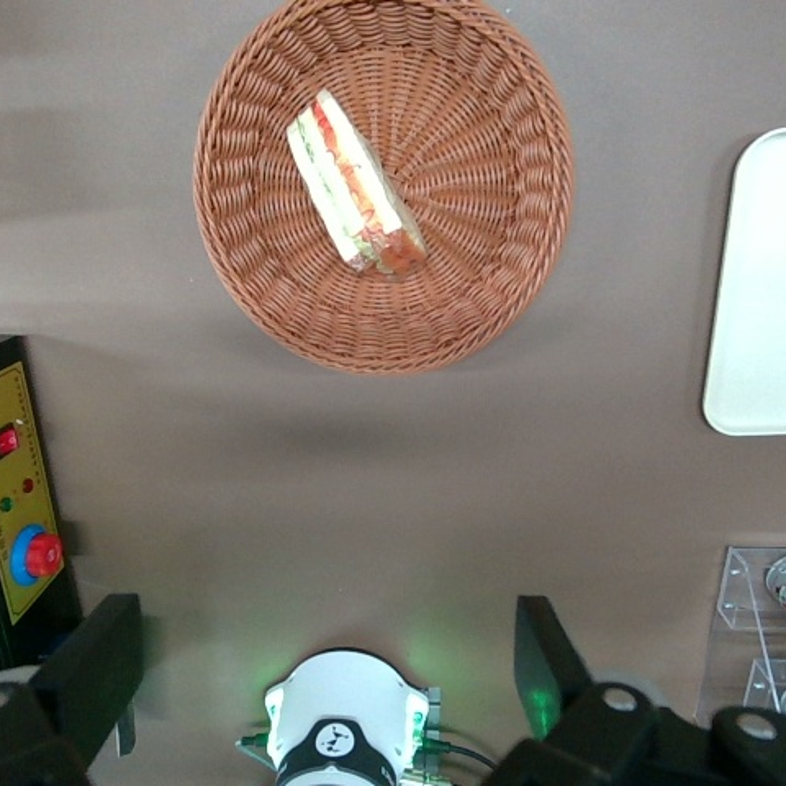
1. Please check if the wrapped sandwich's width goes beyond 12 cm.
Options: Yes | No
No
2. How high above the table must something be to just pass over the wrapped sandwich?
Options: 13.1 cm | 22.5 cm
13.1 cm
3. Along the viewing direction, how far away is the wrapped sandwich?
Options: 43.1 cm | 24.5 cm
43.1 cm
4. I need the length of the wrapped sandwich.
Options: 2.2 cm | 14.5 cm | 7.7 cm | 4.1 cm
14.5 cm
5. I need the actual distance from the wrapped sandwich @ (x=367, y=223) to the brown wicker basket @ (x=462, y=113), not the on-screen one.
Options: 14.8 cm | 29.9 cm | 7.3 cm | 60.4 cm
14.8 cm
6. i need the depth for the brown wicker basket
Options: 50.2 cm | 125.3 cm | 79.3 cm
50.2 cm
